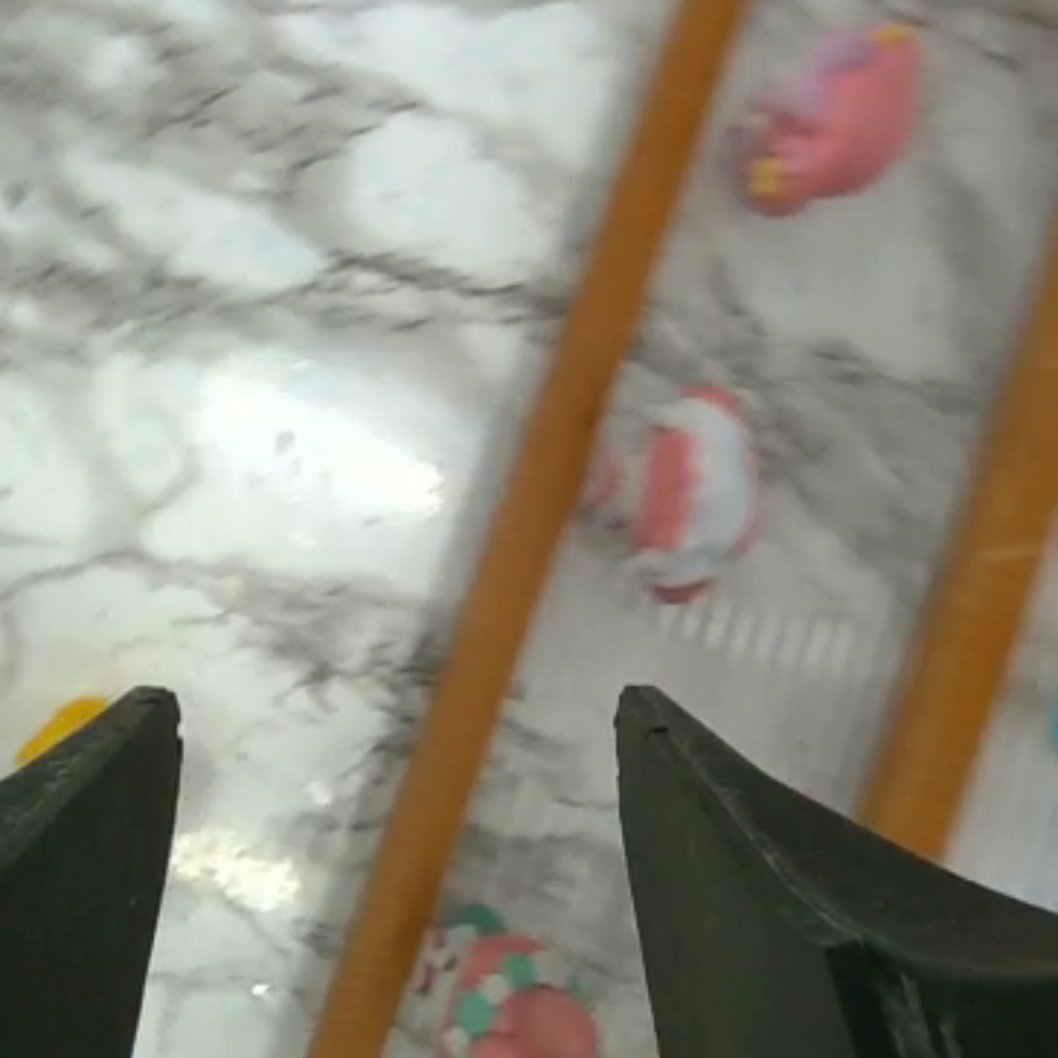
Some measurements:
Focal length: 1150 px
Along its longest axis, the pink toy @ 824,135 measures 5.8 cm.
The real-world width of the pink toy @ 824,135 is close to 3.3 cm.
Along the camera's viewing axis, the pink toy @ 824,135 is 30.1 cm out.
